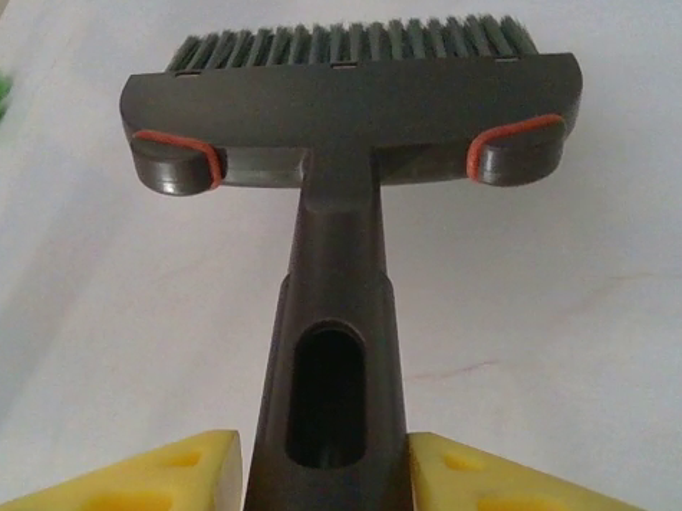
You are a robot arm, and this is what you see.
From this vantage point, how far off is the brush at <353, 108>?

168 millimeters.

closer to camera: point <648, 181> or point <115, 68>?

Point <648, 181>.

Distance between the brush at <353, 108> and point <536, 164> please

54 millimeters.

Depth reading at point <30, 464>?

324 millimeters.

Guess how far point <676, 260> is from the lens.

197 millimeters.

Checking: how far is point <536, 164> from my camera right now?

158 millimeters.

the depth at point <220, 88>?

180 millimeters.

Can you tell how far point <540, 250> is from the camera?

221 millimeters.

